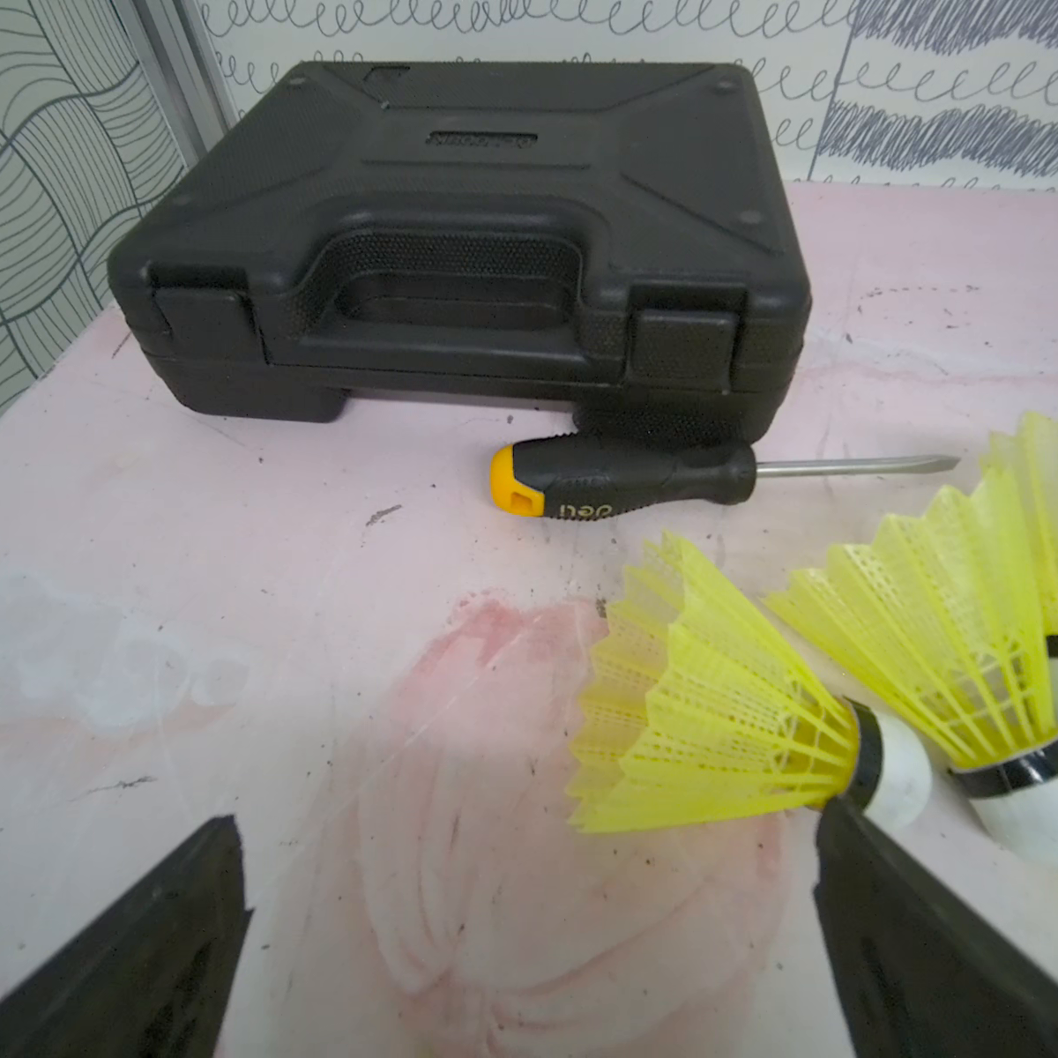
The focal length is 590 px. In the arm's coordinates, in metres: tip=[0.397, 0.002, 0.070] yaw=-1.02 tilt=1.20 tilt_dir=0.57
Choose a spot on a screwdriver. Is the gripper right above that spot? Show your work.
Screwdriver: at (616, 476)
Going straight down, the gripper lands at: (541, 919)
Error right in the picture ≈ 0.025 m
Error up in the picture ≈ 0.108 m
Picture right, in the arm's axes = (cos(yaw), sin(yaw)) = (cos(-1.02), sin(-1.02)) = (0.523, -0.852)
Picture up, in the arm's axes = (-sin(yaw), cos(yaw)) = (0.852, 0.523)
Move = error right × picture right + error up × picture up = 0.025 × (0.523, -0.852) + 0.108 × (0.852, 0.523) = (0.105, 0.035) m
Target = tip + move = (0.397, 0.002) + (0.105, 0.035) = (0.502, 0.037) m
Length of the move = √(0.105² + 0.035²) = 0.111 m
Lined up (within 0.02 m)? 0.111 ≥ 0.02, so no
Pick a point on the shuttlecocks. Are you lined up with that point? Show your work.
Shuttlecocks: at (705, 723)
Going straight down, the gripper lands at: (541, 919)
Error right in the picture ≈ 0.033 m
Error up in the picture ≈ 0.022 m
Picture right, in the arm's axes = (cos(yaw), sin(yaw)) = (cos(-1.02), sin(-1.02)) = (0.523, -0.852)
Picture up, in the arm's axes = (-sin(yaw), cos(yaw)) = (0.852, 0.523)
Move = error right × picture right + error up × picture up = 0.033 × (0.523, -0.852) + 0.022 × (0.852, 0.523) = (0.036, -0.017) m
Target = tip + move = (0.397, 0.002) + (0.036, -0.017) = (0.433, -0.015) m
Length of the move = √(0.036² + (-0.017)²) = 0.040 m
Lined up (within 0.02 m)? 0.040 ≥ 0.02, so no
